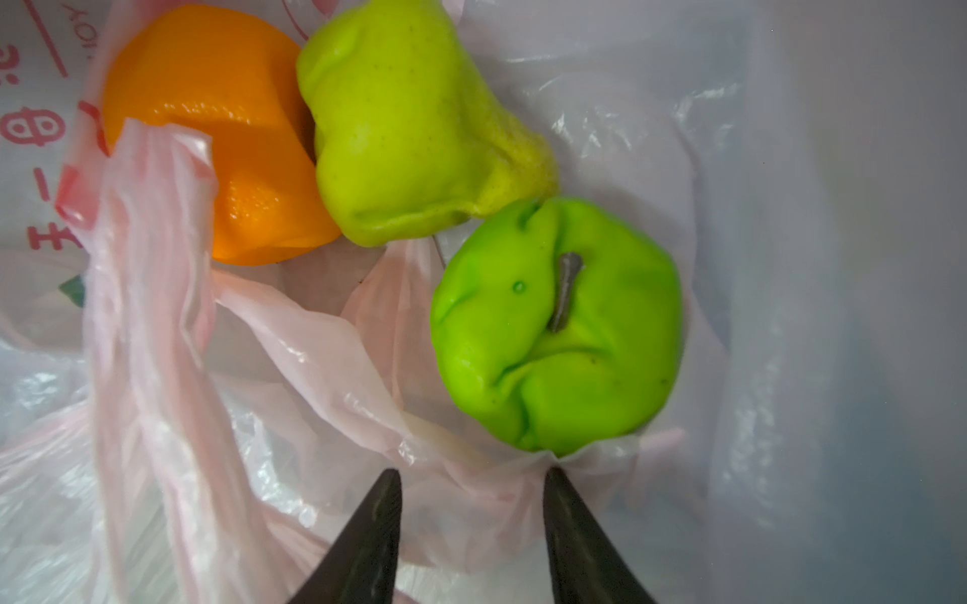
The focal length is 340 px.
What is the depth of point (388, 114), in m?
0.090
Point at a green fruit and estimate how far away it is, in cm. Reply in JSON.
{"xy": [559, 391], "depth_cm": 8.3}
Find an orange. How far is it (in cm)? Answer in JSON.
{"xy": [203, 72], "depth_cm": 9.4}
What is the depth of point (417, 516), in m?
0.108
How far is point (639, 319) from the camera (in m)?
0.087
